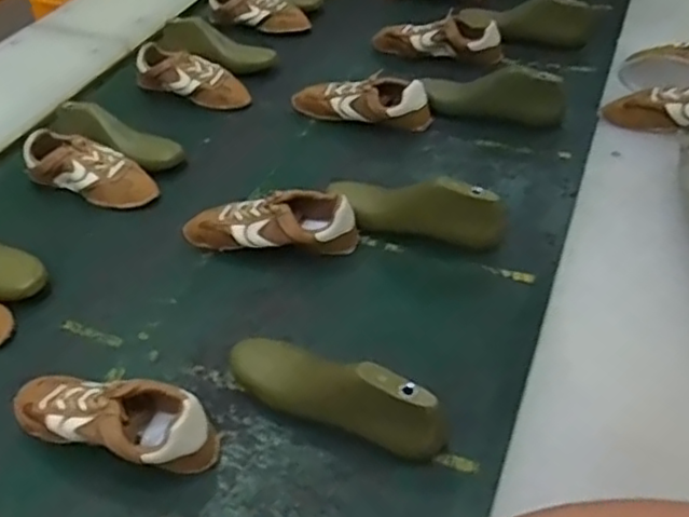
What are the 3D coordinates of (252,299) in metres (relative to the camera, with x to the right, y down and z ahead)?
(-0.111, 0.049, 0.834)

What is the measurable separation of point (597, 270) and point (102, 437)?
1.702 ft

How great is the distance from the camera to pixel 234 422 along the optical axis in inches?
28.70

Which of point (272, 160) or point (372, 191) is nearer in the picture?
point (372, 191)

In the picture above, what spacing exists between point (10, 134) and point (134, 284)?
1.534 ft

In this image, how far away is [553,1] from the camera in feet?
4.165

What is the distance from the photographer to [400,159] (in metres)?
1.071

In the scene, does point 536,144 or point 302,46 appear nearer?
point 536,144

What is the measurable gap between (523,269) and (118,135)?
636 millimetres

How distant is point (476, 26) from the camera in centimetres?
128.4

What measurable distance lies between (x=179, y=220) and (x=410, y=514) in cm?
51.5

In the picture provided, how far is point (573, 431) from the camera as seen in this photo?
2.290ft

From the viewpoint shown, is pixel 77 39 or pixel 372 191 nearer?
pixel 372 191

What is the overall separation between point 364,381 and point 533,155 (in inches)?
21.85

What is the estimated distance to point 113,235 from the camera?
955 millimetres

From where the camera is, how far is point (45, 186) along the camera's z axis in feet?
3.383

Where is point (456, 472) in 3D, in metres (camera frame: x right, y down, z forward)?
(0.105, 0.204, 0.693)

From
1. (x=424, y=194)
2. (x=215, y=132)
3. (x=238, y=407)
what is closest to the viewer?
(x=238, y=407)

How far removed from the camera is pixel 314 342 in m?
0.816

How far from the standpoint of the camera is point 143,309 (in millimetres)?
849

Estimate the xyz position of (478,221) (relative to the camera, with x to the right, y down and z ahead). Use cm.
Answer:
(16.8, -4.7, 90.7)

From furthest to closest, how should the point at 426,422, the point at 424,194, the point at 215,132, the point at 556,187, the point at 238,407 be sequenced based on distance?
the point at 215,132
the point at 556,187
the point at 424,194
the point at 238,407
the point at 426,422

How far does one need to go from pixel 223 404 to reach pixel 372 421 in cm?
16.9
